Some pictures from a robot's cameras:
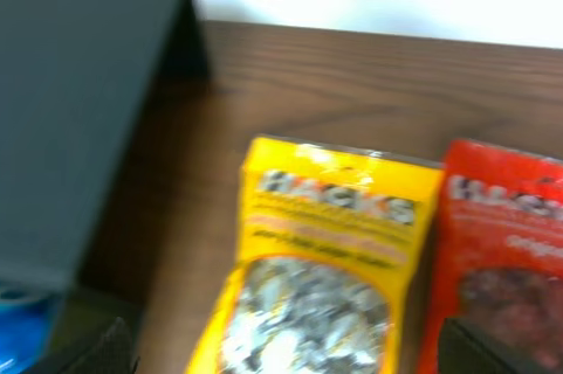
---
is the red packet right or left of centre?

right

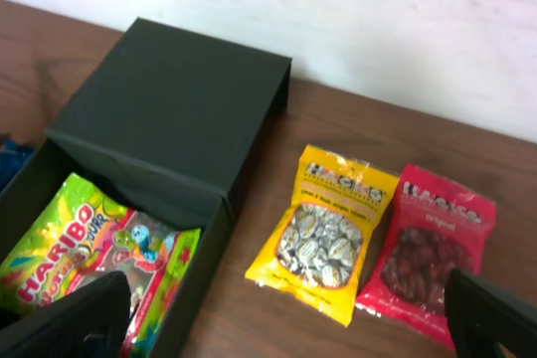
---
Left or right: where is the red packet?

right

